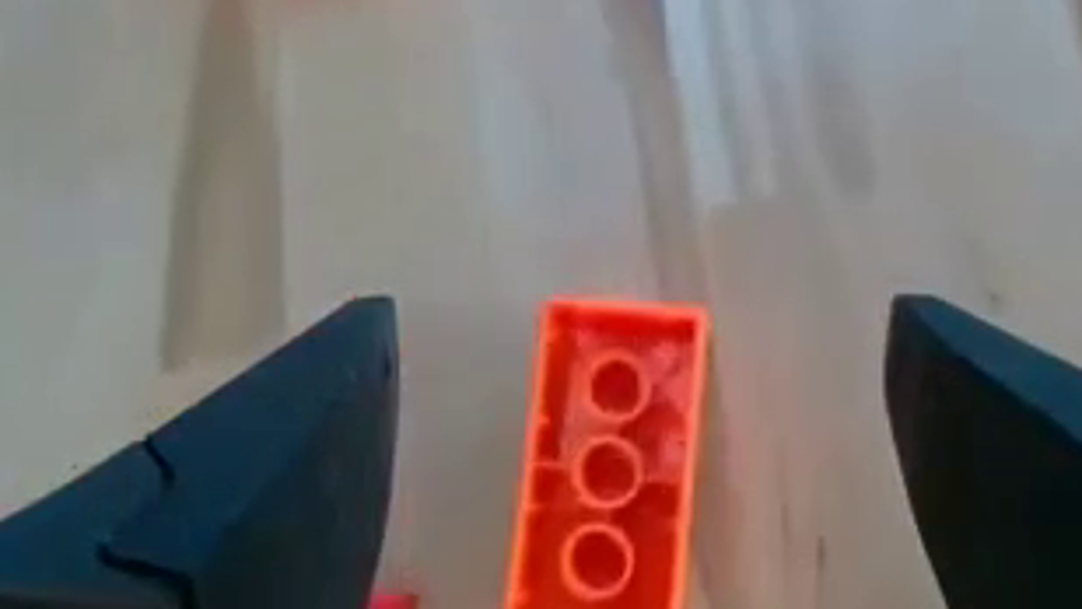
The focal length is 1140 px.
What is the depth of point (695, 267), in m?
0.240
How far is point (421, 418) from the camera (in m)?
0.242
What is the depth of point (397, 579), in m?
0.233
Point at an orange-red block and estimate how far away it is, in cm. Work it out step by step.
Position in the image: (607, 477)
Endpoints: (525, 470), (692, 486)
Size in the image = √((692 - 525)² + (486 - 470)²) = 168 px
True size ≈ 3.2 cm
Distance = focal length · true size / size in the image = 1140 · 3.2 / 168 = 21.7 cm
